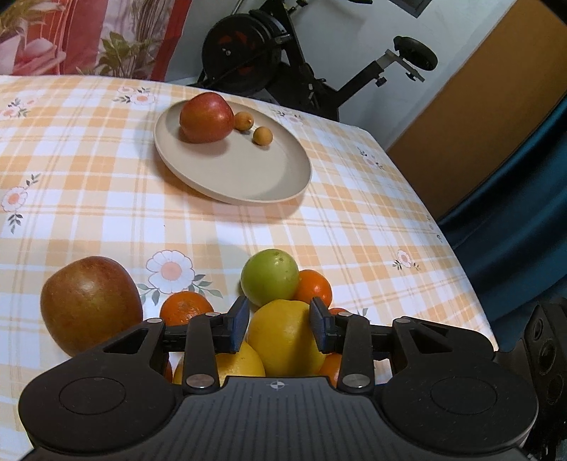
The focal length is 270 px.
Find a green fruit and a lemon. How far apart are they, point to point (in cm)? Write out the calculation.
Green fruit: at (270, 274), depth ≈ 19.2 cm
Lemon: at (280, 335), depth ≈ 15.2 cm
Offset in the image plane ≈ 3.3 cm
Depth offset = 19.2 - 15.2 = 4.0 cm
Distance = √(offset in the image plane² + depth offset²) = √(3.3² + 4.0²) = 5.2 cm
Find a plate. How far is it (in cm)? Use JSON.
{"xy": [233, 170], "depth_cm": 29.4}
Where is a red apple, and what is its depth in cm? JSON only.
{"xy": [205, 117], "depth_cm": 25.8}
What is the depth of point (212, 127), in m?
0.266
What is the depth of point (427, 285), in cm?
35.1
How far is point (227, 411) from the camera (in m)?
0.049
